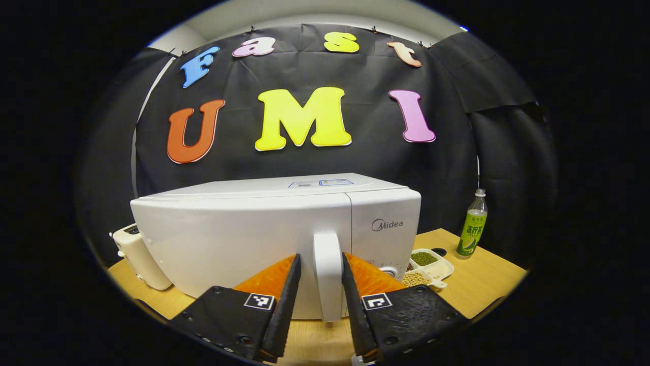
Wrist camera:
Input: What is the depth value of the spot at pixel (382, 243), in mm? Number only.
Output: 135
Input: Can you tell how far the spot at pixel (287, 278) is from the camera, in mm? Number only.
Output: 95
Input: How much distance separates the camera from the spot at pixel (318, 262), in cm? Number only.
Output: 10.6
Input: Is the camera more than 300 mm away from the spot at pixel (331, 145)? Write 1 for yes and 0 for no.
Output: 1
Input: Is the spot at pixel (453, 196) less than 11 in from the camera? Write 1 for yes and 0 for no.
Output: 0
